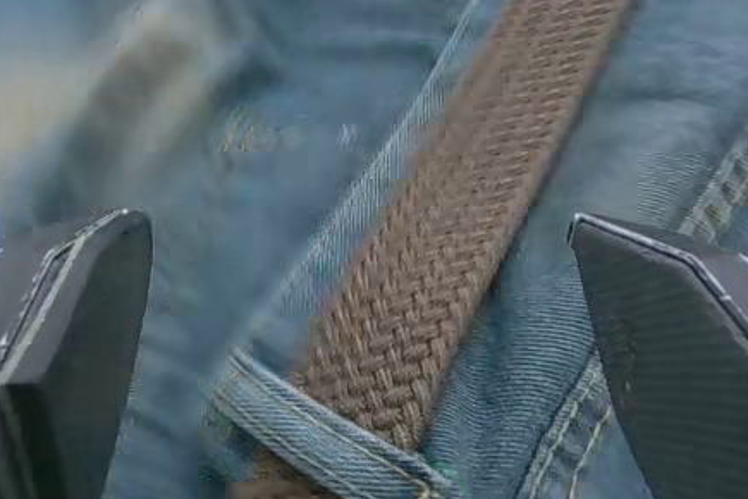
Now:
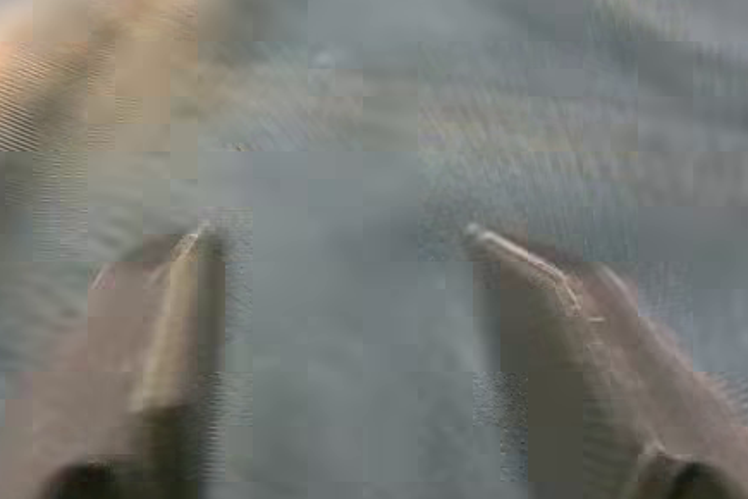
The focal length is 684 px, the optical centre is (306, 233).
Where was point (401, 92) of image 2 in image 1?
[310, 164]
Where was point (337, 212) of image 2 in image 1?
[264, 260]
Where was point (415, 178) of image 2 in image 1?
[328, 235]
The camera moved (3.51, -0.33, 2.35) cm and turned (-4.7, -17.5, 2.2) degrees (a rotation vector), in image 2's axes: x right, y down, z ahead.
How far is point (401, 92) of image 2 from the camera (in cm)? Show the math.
Match in image 1: (310, 164)
Lens distortion: small
Without the rotation = (310, 164) rotated by (4.7, 17.5, -2.2) degrees = (523, 97)
Shift in x = 523 - 401 = 122 px
Pixels from centre = 523 - 306 = 217 px
Depth = (focal length · move right - pixels from centre · move ahead) / shift = (684 · 3.51 - 217 · 2.35) / 122 = (2400.84 - 509.95) / 122 = 1890.89 / 122 = 15.5 cm
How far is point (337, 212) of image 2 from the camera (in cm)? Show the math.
Match in image 1: (264, 260)
Lens distortion: small
Without the rotation = (264, 260) rotated by (4.7, 17.5, -2.2) degrees = (476, 201)
Shift in x = 476 - 337 = 139 px
Pixels from centre = 476 - 306 = 170 px
Depth = (focal length · move right - pixels from centre · move ahead) / shift = (684 · 3.51 - 170 · 2.35) / 139 = (2400.84 - 399.5) / 139 = 2001.34 / 139 = 14.4 cm
